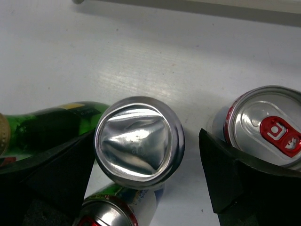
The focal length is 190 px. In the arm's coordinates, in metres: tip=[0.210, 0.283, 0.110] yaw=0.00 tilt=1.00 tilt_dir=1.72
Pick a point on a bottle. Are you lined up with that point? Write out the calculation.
Bottle: at (52, 124)
Going straight down, the gripper lands at: (147, 135)
Offset right in the image ≈ -0.054 m
Offset up in the image ≈ 0.007 m
Image right, in the arm's axes = (cos(yaw), sin(yaw)) = (cos(0.00), sin(0.00)) = (1.000, 0.000)
Image up, in the arm's axes = (-sin(yaw), cos(yaw)) = (0.000, 1.000)
Move = offset right × image right + offset up × image up = -0.054 × (1.000, 0.000) + 0.007 × (0.000, 1.000) = (-0.054, 0.007) m
Goal = tip + move = (0.210, 0.283) + (-0.054, 0.007) = (0.156, 0.290) m
Length of the move = √((-0.054)² + 0.007²) = 0.054 m
Lined up (within 0.02 m)? 0.054 ≥ 0.02, so no
